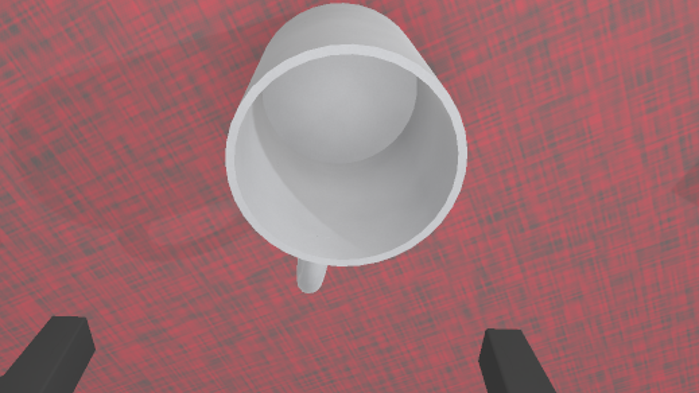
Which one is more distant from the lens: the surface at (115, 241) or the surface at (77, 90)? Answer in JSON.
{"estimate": "surface at (115, 241)"}
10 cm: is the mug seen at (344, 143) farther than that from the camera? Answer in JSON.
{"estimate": true}
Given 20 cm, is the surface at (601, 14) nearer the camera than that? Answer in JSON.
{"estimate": false}
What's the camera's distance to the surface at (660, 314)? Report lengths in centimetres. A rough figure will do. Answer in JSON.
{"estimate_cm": 33}
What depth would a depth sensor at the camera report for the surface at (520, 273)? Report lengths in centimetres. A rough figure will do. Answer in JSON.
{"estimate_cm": 32}
